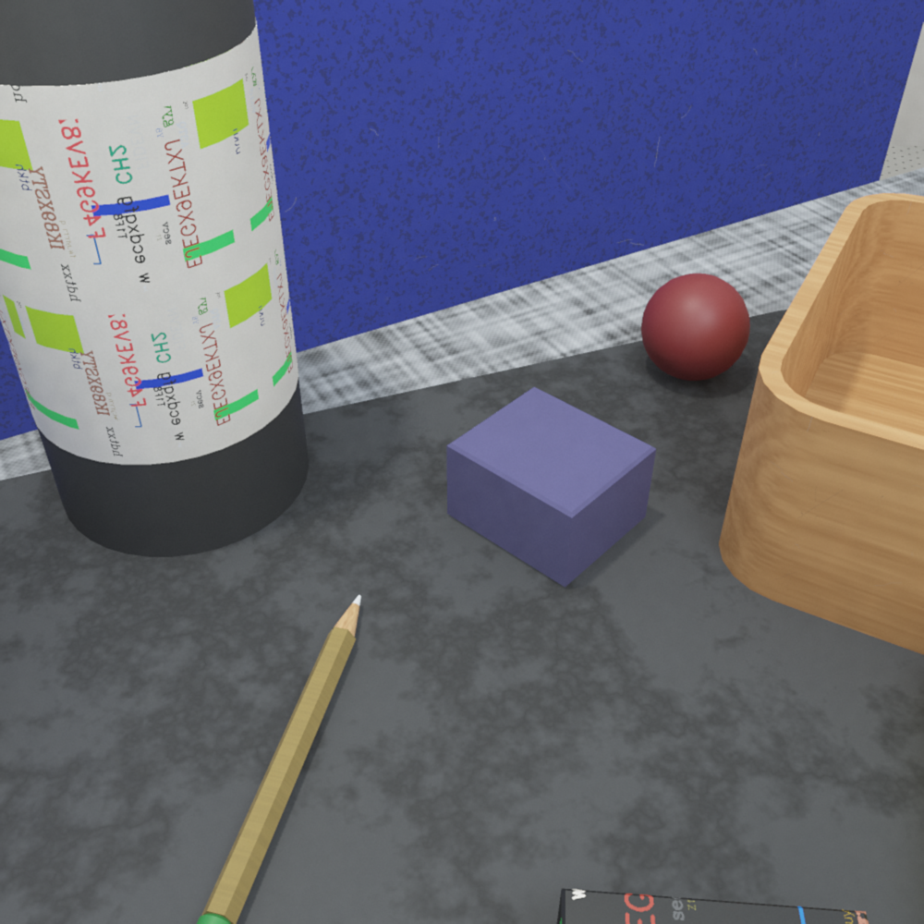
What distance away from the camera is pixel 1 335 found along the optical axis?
0.695 metres

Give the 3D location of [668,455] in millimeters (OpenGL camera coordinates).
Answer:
(77, 3, -378)

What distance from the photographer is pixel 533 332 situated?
1.458ft

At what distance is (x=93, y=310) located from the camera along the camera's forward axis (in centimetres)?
27.6

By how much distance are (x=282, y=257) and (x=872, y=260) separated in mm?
234

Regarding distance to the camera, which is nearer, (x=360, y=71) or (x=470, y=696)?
(x=470, y=696)

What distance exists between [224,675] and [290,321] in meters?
0.115

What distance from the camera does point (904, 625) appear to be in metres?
0.302

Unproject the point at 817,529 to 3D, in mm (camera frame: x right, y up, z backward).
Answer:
(105, -20, -298)

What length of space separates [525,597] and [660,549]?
5.1 cm

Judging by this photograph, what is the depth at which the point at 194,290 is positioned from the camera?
281mm

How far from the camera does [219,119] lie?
0.262m

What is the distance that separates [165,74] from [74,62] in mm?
21

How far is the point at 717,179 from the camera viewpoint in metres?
0.965

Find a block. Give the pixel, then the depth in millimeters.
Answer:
(549, 483), 316 millimeters

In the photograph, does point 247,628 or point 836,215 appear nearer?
point 247,628

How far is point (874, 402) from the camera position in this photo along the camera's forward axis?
1.310 ft
